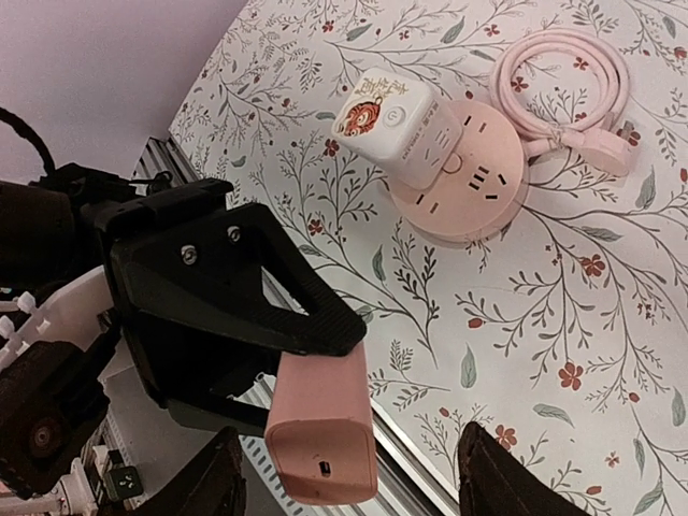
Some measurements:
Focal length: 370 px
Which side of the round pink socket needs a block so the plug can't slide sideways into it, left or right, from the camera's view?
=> left
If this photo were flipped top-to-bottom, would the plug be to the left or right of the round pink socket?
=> left
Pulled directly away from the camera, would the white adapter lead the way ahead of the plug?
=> yes
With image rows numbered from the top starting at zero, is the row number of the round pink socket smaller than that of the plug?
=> yes
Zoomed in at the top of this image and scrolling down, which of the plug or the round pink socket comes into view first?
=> the round pink socket
